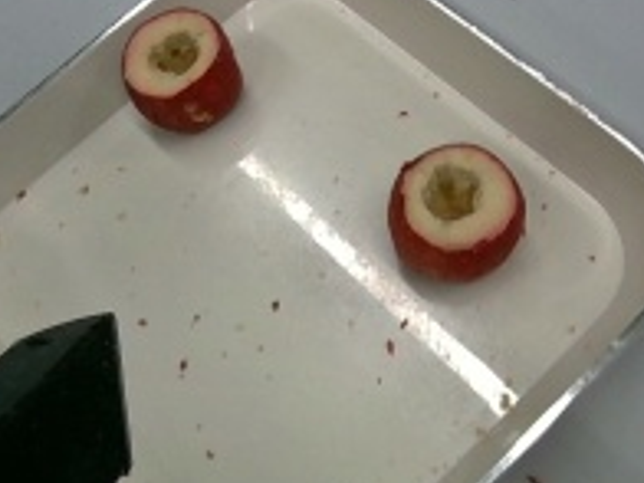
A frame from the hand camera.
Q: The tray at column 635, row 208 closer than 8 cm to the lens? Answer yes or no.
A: No.
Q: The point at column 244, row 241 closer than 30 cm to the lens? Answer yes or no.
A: Yes.
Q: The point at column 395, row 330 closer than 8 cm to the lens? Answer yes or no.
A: No.
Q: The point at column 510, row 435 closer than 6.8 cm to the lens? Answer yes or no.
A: No.
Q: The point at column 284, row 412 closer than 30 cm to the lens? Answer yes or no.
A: Yes.
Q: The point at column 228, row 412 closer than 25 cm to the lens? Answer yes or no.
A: Yes.
